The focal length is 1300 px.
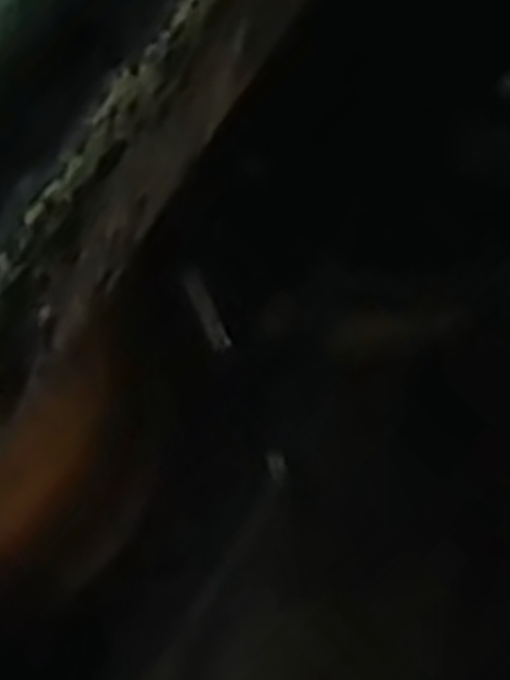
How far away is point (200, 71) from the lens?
30.2 centimetres

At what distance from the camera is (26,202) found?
0.898ft

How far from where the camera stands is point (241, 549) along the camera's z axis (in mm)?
887

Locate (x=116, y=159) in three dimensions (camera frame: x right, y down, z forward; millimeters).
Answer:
(-31, -40, 289)

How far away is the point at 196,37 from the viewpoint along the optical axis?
0.953 feet

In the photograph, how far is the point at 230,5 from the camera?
0.300 meters

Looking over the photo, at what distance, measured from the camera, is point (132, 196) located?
0.308 meters

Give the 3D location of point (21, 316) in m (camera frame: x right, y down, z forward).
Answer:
(-0.051, -0.005, 0.285)

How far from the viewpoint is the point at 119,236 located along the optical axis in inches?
12.21

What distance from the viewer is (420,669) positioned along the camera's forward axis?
89.0 centimetres

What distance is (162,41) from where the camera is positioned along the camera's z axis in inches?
11.18
